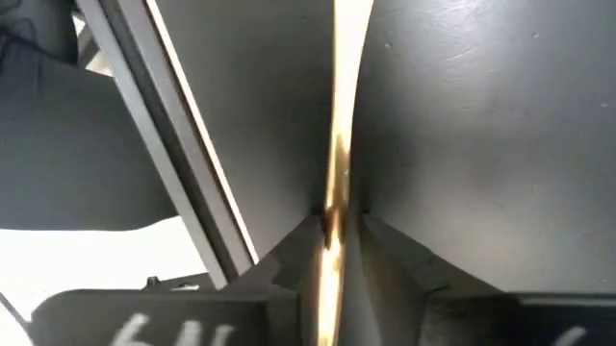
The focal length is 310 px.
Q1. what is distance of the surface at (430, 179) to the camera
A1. 10.4 centimeters

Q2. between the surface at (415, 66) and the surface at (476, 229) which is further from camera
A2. the surface at (476, 229)

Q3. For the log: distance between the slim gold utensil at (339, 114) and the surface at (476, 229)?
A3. 6.5 centimeters

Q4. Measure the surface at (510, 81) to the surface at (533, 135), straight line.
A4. 2.0 centimeters

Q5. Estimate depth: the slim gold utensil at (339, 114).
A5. 9.3 centimeters

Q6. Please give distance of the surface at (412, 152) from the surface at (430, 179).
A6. 1.2 centimeters

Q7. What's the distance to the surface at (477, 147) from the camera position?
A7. 9.9 centimeters

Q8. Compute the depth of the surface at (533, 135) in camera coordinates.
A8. 9.7 centimeters

